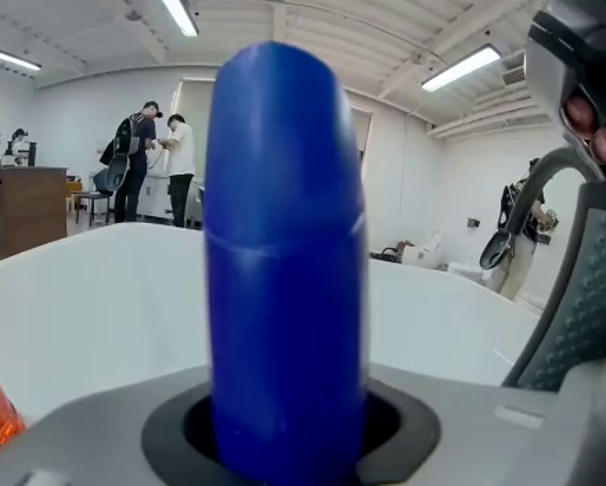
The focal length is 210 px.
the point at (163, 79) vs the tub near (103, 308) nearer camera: the tub near (103, 308)
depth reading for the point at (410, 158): 3.56 m
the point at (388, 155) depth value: 3.55 m
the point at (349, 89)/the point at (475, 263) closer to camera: the point at (475, 263)
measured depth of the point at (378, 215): 3.71 m
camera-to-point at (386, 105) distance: 3.38 m
